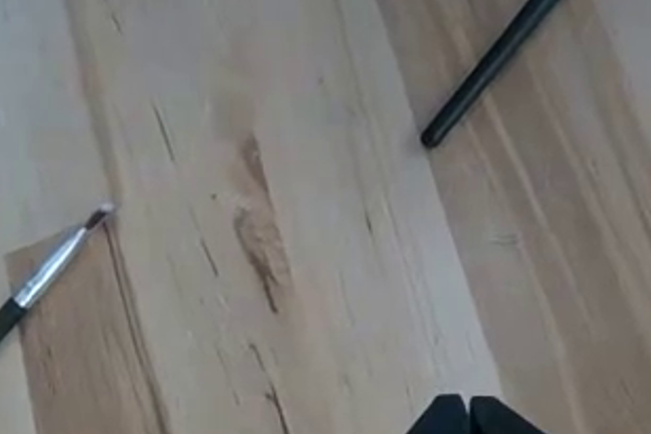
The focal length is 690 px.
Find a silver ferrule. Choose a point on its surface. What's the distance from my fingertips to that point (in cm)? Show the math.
Where the fingertips would meet: at (476, 422), depth ≈ 10.9 cm
Silver ferrule: at (68, 249), depth ≈ 20.1 cm
Forward = object depth - fingertip depth = 20.1 - 10.9 = 9.2 cm
Right of the fingertips ≈ -11.1 cm
Down from the fingertips ≈ -3.5 cm
Distance = √(forward² + right² + down²) = √(9.2² + (-11.1)² + (-3.5)²) = 14.8 cm
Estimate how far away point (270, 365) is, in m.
0.18
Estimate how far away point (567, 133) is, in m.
0.17
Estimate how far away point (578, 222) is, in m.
0.17
